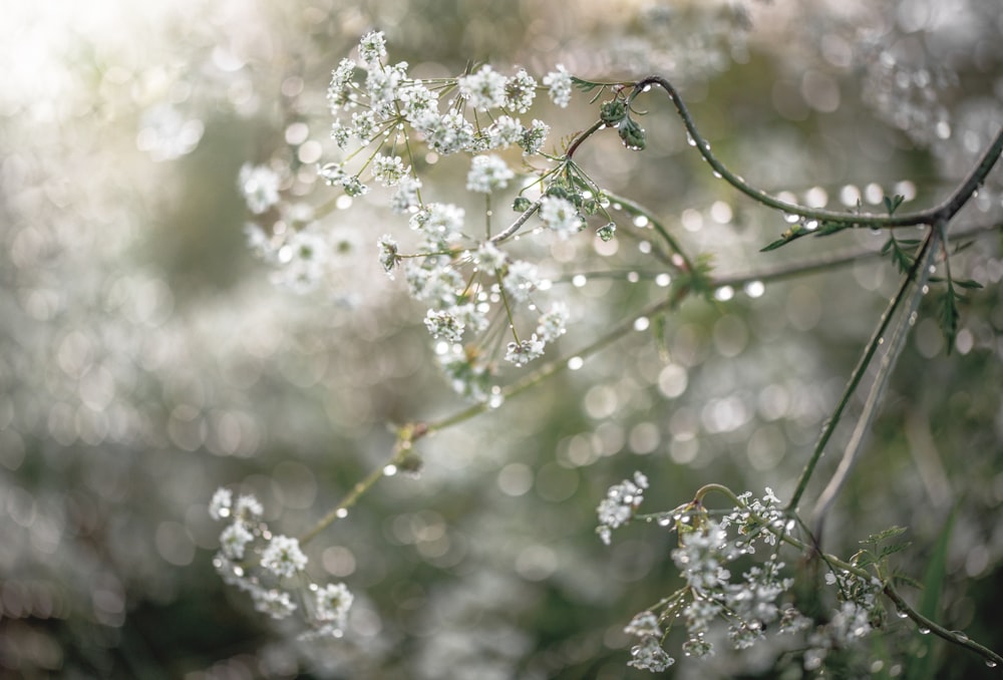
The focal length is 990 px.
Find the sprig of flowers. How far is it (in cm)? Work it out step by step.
Position in the image: (736, 589)
Edge pixels: (600, 537), (881, 625)
Apparent size = √((881 - 600)² + (625 - 537)²) = 294 px
Real size ≈ 5.3 cm
Distance = focal length · real size / apparent size = 990 · 5.3 / 294 = 17.8 cm
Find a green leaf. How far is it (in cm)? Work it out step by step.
Position in the image: (949, 317)
Edge pixels: (949, 280), (949, 353)
Apparent size = 353 - 280 = 73 px
Real size ≈ 1.4 cm
Distance = focal length · real size / apparent size = 990 · 1.4 / 73 = 19.0 cm
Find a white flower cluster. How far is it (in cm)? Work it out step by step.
Position in the image: (440, 228)
Edge pixels: (377, 32), (488, 393)
Apparent size = √((488 - 377)² + (393 - 32)²) = 378 px
Real size ≈ 6.9 cm
Distance = focal length · real size / apparent size = 990 · 6.9 / 378 = 18.1 cm
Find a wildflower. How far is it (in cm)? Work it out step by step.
Position in the image: (620, 504)
Edge pixels: (599, 537), (642, 474)
Apparent size = √((642 - 599)² + (537 - 474)²) = 76 px
Real size ≈ 1.4 cm
Distance = focal length · real size / apparent size = 990 · 1.4 / 76 = 18.2 cm
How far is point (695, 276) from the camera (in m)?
0.230
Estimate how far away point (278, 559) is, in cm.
20.0
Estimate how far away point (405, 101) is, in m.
0.180
